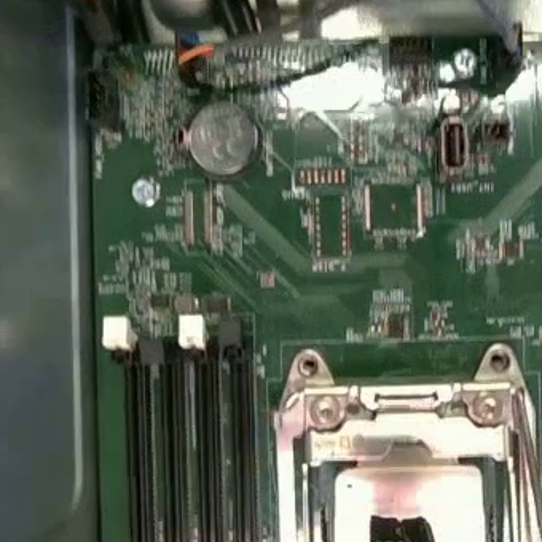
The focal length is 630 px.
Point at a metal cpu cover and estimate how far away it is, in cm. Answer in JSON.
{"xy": [440, 451], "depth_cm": 17.8}
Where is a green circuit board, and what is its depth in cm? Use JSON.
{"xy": [413, 204], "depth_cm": 18.5}
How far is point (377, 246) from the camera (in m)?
0.185
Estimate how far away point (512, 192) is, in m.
0.185
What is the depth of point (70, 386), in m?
0.177
